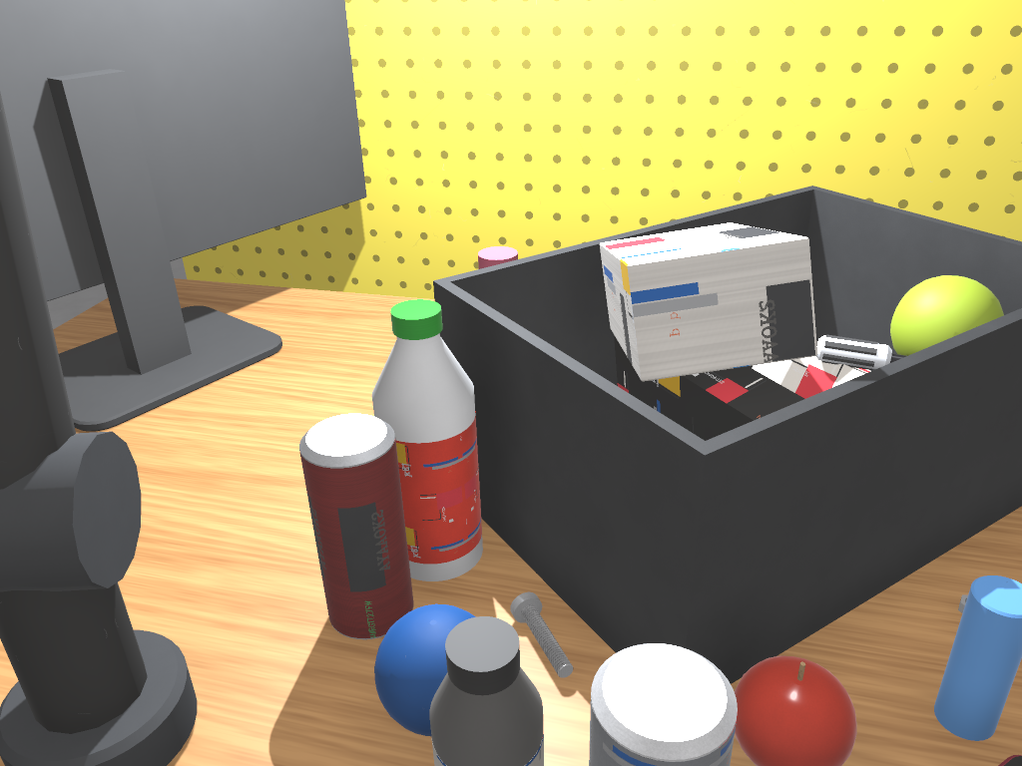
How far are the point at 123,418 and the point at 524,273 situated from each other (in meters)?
0.398

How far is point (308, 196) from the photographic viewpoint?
940mm

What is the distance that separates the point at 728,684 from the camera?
1.024 ft

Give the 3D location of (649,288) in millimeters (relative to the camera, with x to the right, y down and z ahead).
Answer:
(74, -51, 453)

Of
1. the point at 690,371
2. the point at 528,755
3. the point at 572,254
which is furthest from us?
the point at 572,254

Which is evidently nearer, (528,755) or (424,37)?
(528,755)

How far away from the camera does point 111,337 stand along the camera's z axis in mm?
887

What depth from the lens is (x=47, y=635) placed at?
388 mm

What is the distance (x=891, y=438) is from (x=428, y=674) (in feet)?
0.918

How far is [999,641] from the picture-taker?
0.406m

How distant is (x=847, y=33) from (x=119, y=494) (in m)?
0.779

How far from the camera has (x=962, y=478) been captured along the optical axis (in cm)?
53.7

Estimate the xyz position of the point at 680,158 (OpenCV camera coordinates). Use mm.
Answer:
(186, -247, 925)

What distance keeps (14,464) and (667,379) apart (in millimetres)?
393

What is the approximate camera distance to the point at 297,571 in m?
0.571

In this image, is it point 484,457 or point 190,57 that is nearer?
point 484,457

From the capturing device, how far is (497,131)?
3.160ft
